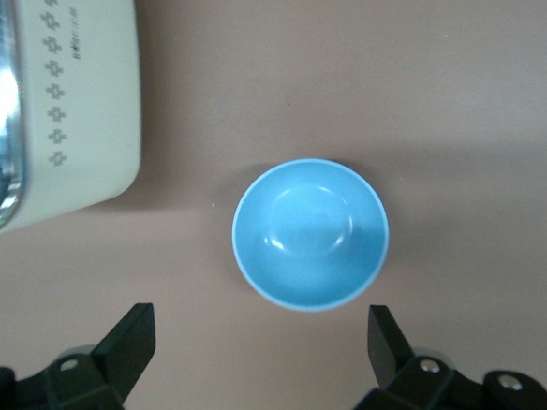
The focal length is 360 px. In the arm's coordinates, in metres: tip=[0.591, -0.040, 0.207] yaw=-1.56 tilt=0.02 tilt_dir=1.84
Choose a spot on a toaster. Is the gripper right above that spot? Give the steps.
Toaster: at (61, 106)
Spot straight below the gripper: (277, 235)
Gap right in the picture ≈ -0.123 m
Gap up in the picture ≈ 0.109 m
Picture right, in the arm's axes = (cos(yaw), sin(yaw)) = (cos(-1.56), sin(-1.56)) = (0.011, -1.000)
Picture up, in the arm's axes = (-sin(yaw), cos(yaw)) = (1.000, 0.011)
Move = gap right × picture right + gap up × picture up = -0.123 × (0.011, -1.000) + 0.109 × (1.000, 0.011) = (0.108, 0.124) m
New position = tip + move = (0.591, -0.040) + (0.108, 0.124) = (0.699, 0.084) m
Distance to move = √(0.108² + 0.124²) = 0.164 m
Lined up (within 0.02 m)? 0.164 ≥ 0.02, so no
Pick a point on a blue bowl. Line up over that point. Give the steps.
Blue bowl: at (311, 234)
Spot straight below the gripper: (277, 235)
Gap right in the picture ≈ 0.032 m
Gap up in the picture ≈ 0.000 m
Picture right, in the arm's axes = (cos(yaw), sin(yaw)) = (cos(-1.56), sin(-1.56)) = (0.011, -1.000)
Picture up, in the arm's axes = (-sin(yaw), cos(yaw)) = (1.000, 0.011)
Move = gap right × picture right + gap up × picture up = 0.032 × (0.011, -1.000) + 0.000 × (1.000, 0.011) = (0.000, -0.032) m
New position = tip + move = (0.591, -0.040) + (0.000, -0.032) = (0.591, -0.072) m
Distance to move = √(0.000² + (-0.032)²) = 0.032 m
Lined up to begin with (within 0.02 m)? 0.032 ≥ 0.02, so no
